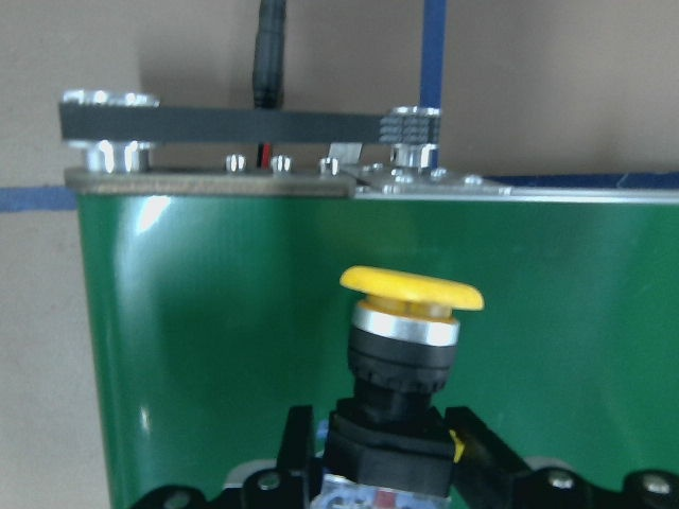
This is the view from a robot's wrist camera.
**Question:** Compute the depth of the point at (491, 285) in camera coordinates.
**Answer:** About 16.7 cm

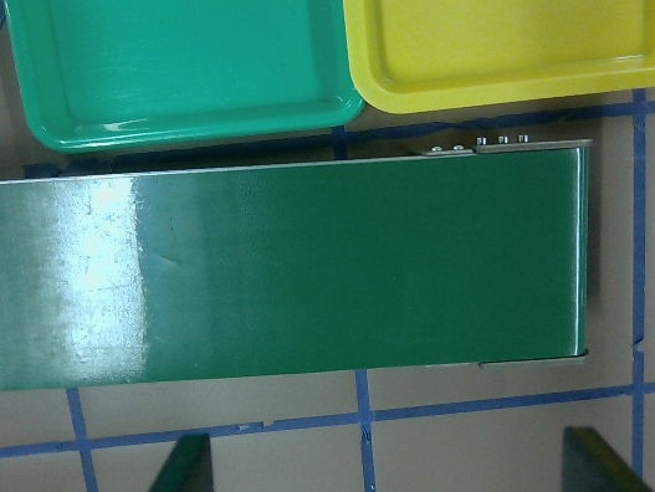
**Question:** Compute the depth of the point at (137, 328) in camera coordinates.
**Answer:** About 41.3 cm

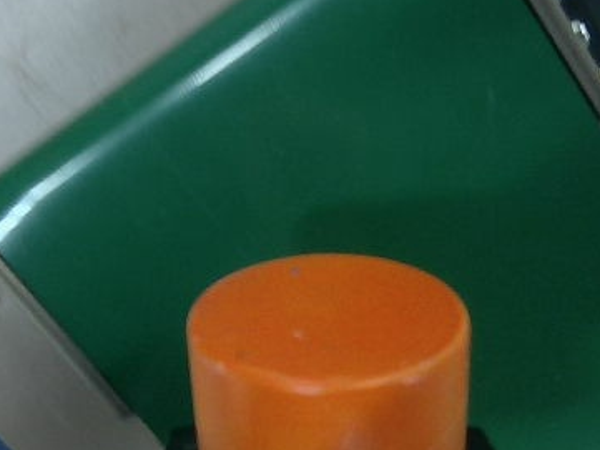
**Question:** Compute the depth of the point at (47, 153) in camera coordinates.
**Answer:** About 20.1 cm

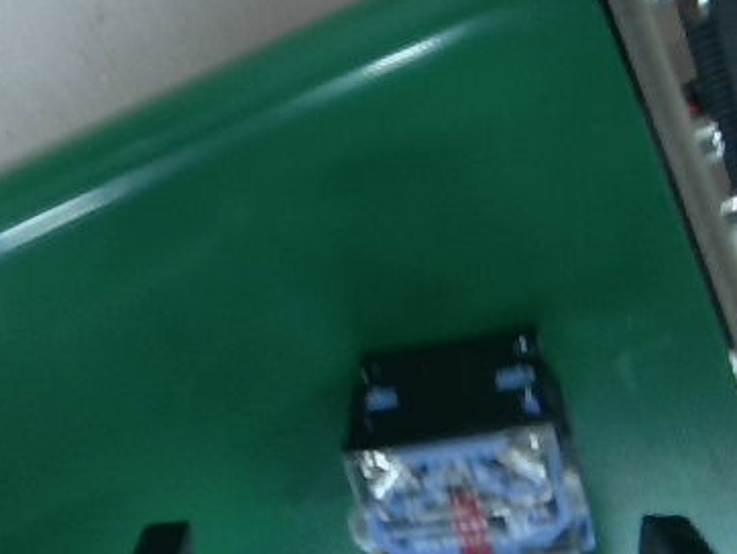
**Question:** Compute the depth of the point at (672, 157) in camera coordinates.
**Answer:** About 14.9 cm

